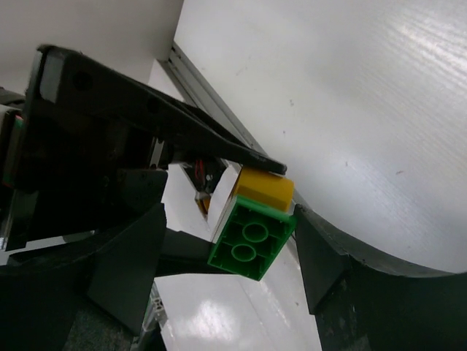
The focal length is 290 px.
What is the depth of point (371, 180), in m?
0.30
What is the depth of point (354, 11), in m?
0.30
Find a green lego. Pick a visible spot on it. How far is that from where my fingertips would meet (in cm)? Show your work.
Where the fingertips would meet: at (228, 210), depth ≈ 14.9 cm
Green lego: at (257, 229), depth ≈ 14.6 cm
Forward = object depth - fingertip depth = 14.6 - 14.9 = -0.3 cm
Right of the fingertips ≈ 1.5 cm
Down from the fingertips ≈ 1.0 cm
Straight-line distance = √(forward² + right² + down²) = √((-0.3)² + 1.5² + 1.0²) = 1.8 cm
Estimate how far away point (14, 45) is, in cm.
56.3
